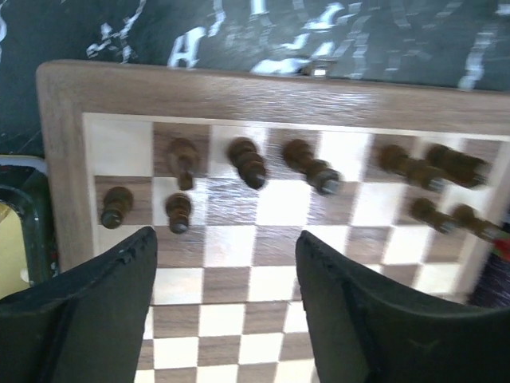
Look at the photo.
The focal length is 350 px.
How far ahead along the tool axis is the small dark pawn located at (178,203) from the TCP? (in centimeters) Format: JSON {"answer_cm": 3}
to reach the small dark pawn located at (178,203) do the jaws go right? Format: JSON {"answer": false}
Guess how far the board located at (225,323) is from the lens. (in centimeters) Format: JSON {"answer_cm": 24}
